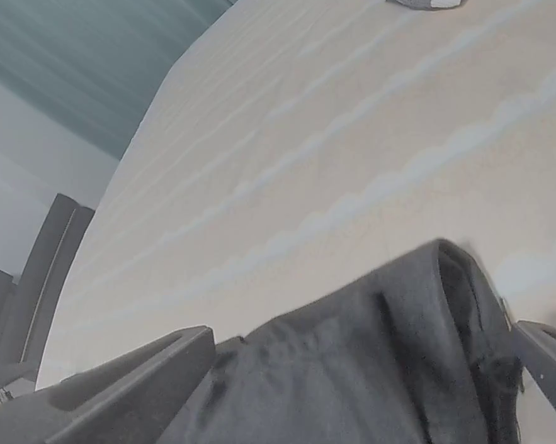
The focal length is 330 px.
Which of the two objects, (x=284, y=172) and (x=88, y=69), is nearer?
(x=284, y=172)

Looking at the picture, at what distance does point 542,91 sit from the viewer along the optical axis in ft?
0.395

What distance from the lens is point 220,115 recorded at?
461 millimetres

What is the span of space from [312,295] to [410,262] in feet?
0.237

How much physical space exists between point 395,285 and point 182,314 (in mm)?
219

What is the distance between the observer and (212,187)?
1.190 feet

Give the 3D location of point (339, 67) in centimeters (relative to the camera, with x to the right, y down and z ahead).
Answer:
(5.2, -14.1, 27.5)

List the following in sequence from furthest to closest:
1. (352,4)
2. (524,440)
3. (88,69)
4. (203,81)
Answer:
(88,69), (203,81), (352,4), (524,440)

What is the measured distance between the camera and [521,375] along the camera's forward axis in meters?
0.094

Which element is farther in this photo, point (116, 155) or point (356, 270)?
point (116, 155)

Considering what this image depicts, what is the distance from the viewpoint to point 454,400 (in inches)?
3.96

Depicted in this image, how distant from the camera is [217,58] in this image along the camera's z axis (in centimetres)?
69.8

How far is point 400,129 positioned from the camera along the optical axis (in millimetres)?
187

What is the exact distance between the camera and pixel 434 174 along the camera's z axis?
0.157 m

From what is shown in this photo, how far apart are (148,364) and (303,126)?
9.25 inches

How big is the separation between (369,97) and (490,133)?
107mm

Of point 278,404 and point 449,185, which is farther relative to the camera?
point 278,404

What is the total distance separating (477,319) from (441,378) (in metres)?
0.027

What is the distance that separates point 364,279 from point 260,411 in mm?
95

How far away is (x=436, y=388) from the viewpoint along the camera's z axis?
4.20 inches

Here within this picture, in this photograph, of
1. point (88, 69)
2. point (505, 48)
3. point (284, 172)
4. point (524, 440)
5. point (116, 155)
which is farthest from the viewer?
point (116, 155)

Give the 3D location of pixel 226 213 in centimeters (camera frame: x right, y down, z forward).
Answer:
(-4.7, -0.7, 31.1)

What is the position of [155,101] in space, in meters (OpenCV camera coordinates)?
(-0.478, -0.433, 1.181)
